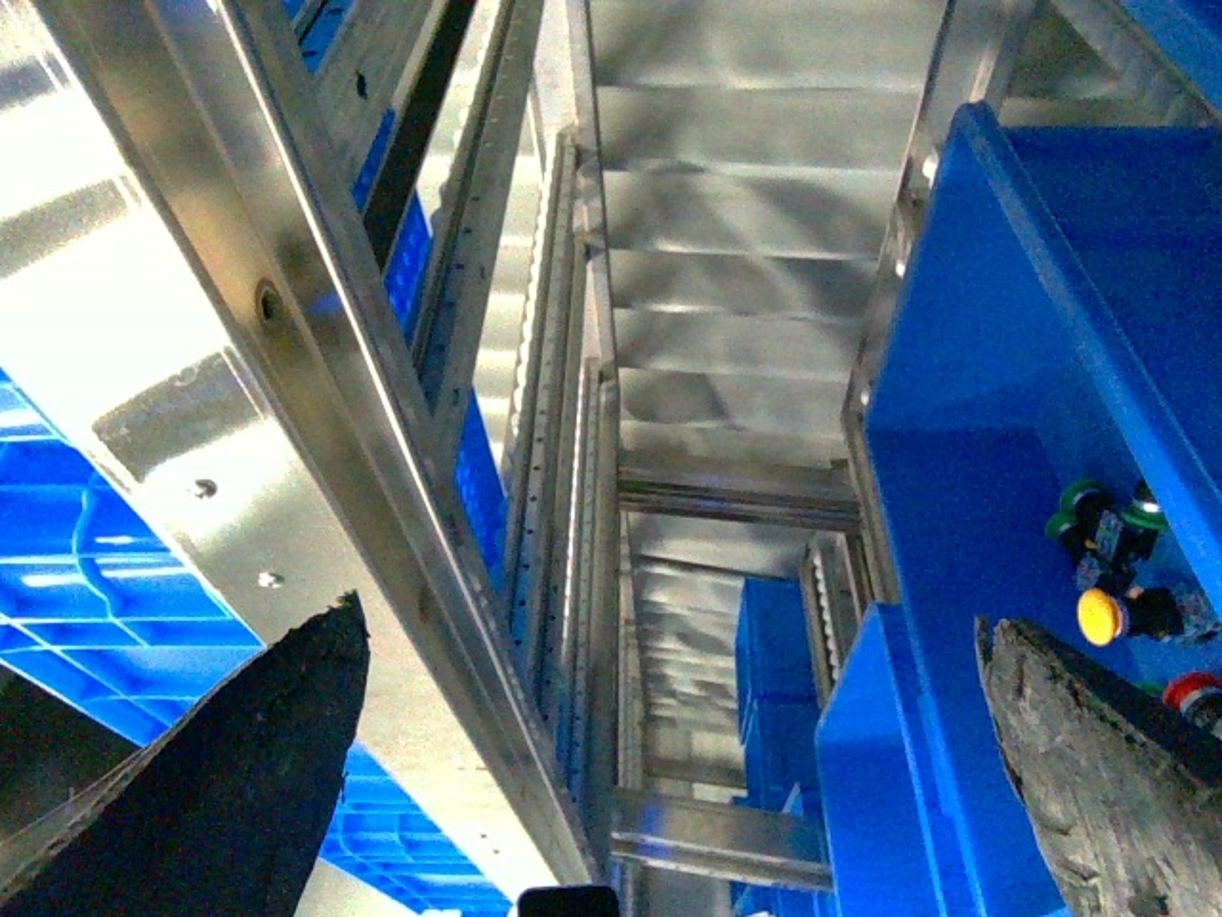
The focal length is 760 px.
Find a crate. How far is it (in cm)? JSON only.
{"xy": [1028, 234], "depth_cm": 42.5}
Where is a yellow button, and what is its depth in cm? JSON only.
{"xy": [1100, 619], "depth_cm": 50.7}
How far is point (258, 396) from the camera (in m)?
0.21
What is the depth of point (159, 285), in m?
0.18
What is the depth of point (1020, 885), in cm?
50.3
